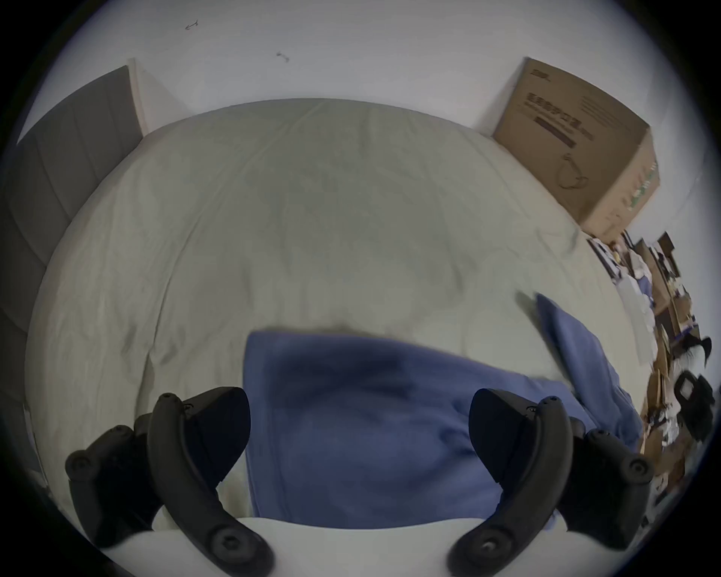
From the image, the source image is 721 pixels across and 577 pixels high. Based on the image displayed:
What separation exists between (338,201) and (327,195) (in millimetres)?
16

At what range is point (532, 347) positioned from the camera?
0.566 ft

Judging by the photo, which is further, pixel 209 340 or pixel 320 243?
pixel 320 243

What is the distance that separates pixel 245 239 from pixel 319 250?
0.074 meters

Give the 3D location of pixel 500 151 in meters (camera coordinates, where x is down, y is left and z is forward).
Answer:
(-0.513, -0.517, 0.570)

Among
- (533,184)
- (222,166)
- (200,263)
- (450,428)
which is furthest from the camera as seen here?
(533,184)

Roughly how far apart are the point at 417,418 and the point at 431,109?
96.7cm

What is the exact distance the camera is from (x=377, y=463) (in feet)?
0.357

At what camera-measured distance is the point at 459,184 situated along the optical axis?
0.308 m

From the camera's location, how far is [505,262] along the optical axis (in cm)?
22.8

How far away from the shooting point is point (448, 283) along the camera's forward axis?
0.193m

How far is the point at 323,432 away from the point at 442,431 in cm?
8.5

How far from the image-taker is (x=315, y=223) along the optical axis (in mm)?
203

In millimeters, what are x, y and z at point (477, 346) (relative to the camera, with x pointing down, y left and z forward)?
(49, -101, 164)

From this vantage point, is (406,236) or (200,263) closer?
(200,263)

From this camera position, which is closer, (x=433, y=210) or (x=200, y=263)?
(x=200, y=263)

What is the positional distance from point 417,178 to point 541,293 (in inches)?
9.42

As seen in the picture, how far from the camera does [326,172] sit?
255 mm

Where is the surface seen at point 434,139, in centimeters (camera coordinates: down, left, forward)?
(-37.0, -18.1, 42.2)

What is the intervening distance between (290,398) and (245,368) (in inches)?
1.48

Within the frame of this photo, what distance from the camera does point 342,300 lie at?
0.166 meters

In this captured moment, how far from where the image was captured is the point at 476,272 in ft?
0.682

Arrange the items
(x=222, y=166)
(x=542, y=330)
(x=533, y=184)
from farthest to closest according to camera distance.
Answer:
(x=533, y=184), (x=222, y=166), (x=542, y=330)
